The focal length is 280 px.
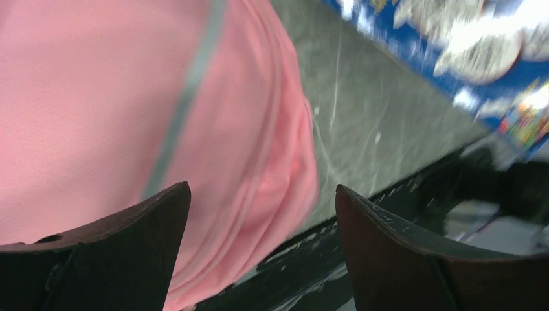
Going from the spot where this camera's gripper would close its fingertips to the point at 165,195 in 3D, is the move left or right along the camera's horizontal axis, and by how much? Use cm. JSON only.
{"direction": "left", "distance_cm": 4.0}

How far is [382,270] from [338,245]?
296 millimetres

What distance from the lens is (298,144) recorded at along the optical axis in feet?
0.753

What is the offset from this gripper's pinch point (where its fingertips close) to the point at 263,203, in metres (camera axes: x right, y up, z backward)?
(-0.003, -0.021, -0.081)

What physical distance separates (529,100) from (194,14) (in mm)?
223

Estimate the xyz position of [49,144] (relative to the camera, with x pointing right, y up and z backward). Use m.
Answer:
(-0.114, 0.006, -0.140)

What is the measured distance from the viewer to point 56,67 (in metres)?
0.140

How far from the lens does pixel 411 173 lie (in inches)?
16.42

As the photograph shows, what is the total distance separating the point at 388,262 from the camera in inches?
3.15

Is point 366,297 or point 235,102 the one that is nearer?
point 366,297

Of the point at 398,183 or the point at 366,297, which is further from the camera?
the point at 398,183

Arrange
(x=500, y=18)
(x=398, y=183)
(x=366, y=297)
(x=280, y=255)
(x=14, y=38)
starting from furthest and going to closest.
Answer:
(x=398, y=183), (x=280, y=255), (x=500, y=18), (x=14, y=38), (x=366, y=297)

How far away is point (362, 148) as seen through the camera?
36.8 cm

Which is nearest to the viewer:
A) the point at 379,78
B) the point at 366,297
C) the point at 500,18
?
the point at 366,297

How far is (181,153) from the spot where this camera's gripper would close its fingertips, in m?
0.056

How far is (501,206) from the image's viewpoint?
1.278 ft

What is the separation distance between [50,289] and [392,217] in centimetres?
9.8

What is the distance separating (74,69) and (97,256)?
0.382ft

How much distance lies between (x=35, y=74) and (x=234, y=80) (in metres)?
0.104

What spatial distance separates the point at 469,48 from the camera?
18.6 cm

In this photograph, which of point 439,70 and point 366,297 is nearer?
point 366,297

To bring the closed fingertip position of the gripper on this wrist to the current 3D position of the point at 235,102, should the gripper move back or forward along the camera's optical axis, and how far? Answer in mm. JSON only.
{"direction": "forward", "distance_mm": 36}

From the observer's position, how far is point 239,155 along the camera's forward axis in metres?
0.193

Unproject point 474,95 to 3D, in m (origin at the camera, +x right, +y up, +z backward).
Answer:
(0.141, 0.043, -0.193)

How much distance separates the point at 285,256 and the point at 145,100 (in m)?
0.244

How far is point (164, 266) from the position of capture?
113mm

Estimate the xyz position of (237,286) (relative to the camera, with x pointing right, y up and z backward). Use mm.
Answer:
(-40, -142, -305)
